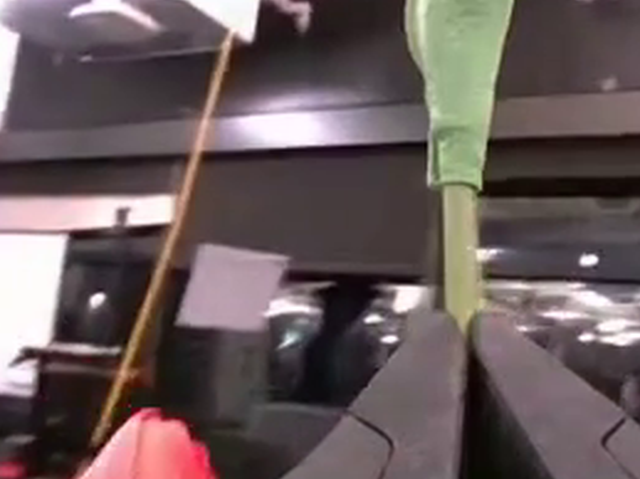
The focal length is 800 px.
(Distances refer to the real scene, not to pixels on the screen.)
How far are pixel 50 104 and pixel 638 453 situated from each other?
4.521 metres

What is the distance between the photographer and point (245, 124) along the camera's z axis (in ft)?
12.571

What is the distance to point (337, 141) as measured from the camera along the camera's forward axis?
142.33 inches

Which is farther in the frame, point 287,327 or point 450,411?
point 287,327

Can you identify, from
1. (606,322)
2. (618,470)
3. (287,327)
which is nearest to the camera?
(618,470)

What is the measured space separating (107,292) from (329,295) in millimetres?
1029

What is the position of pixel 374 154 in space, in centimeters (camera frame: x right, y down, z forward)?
(25.1, -38.5, 358.2)

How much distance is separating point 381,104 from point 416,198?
45.7 centimetres

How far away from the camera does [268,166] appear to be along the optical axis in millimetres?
3789

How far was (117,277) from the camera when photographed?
12.532 feet

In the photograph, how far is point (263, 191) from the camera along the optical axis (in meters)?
3.776

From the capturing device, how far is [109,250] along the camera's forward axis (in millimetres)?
3856

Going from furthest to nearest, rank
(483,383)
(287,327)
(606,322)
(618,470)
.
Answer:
1. (287,327)
2. (606,322)
3. (483,383)
4. (618,470)

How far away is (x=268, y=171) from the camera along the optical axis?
3.784 metres

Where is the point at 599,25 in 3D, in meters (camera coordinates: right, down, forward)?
(1.185, -0.906, 3.262)

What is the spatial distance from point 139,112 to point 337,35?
108.1cm

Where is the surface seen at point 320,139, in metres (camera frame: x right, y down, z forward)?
(0.009, -0.458, 3.652)

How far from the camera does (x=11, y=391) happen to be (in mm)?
3919

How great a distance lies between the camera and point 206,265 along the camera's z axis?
3.527 m

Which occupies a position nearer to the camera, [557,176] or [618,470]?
[618,470]

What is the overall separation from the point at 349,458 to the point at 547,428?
0.019 m

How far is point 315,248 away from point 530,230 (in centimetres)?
95.8
